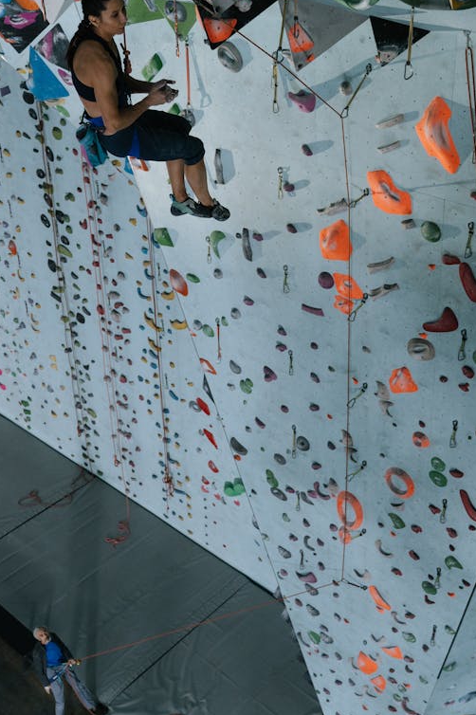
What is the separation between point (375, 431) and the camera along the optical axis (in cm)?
332

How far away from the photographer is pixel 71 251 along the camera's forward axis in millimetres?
5336

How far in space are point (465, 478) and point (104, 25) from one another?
2.00m

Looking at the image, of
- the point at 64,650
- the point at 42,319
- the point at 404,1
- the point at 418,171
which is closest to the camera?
the point at 404,1

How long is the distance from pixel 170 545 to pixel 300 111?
3.98m

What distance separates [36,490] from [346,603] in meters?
3.11

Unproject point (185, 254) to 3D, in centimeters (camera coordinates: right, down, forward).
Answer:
(-22, -42, 350)

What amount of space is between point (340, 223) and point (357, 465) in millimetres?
1125

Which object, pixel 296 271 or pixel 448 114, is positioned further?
pixel 296 271

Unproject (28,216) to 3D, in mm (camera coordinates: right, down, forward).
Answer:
(-1344, -906, 5474)

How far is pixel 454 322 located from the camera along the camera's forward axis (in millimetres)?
2733

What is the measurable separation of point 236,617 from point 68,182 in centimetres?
290

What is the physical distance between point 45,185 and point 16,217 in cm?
52

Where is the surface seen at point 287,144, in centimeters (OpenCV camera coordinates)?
(16, -70, 277)

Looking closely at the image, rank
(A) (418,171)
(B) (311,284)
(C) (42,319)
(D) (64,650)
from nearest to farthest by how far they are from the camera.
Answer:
(A) (418,171) < (B) (311,284) < (D) (64,650) < (C) (42,319)

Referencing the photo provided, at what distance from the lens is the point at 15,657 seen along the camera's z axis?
544 centimetres

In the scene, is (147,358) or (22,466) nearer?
(147,358)

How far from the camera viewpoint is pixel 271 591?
5.65 metres

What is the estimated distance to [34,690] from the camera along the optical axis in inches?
206

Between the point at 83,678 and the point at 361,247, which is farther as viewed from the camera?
the point at 83,678

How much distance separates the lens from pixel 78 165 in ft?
16.0

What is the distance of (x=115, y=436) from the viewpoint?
6.05 m

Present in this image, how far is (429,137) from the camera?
2396 millimetres
